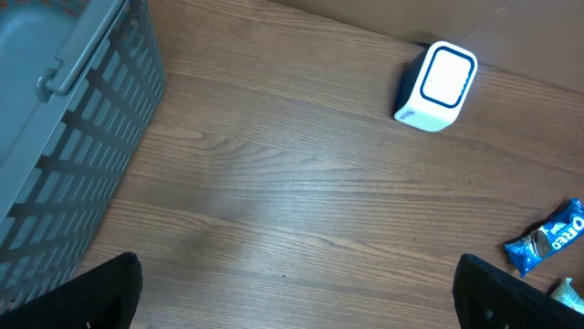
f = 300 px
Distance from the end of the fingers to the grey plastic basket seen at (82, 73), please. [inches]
Estimated at 7.5in.
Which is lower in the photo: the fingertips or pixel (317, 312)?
Pixel (317, 312) is lower in the photo.
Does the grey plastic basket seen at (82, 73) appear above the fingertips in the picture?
Yes.
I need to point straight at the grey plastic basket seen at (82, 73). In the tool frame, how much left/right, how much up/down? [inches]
You'd move 5.4in left and 1.6in up.
